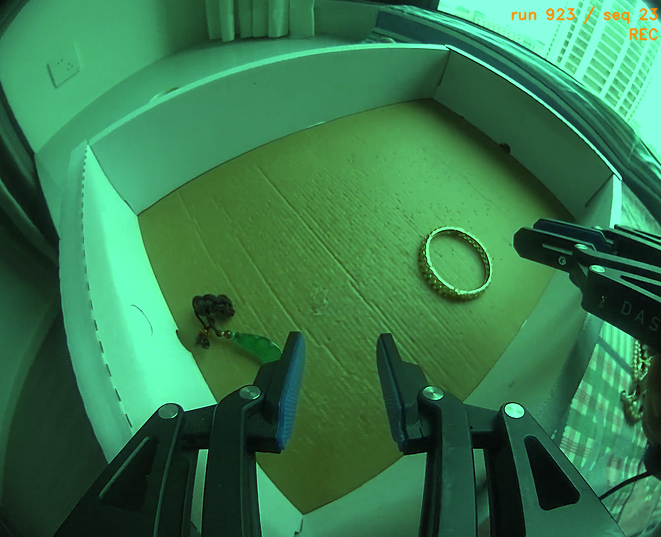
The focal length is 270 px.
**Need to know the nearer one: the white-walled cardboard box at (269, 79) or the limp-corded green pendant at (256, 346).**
The limp-corded green pendant

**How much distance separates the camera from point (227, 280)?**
18.9cm

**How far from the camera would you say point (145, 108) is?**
15.3cm

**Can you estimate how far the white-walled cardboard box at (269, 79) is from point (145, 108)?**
11.2cm

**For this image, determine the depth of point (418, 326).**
17.9cm

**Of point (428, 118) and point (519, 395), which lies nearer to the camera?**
Point (519, 395)

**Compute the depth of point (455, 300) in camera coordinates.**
19.0cm

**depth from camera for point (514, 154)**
29.7cm

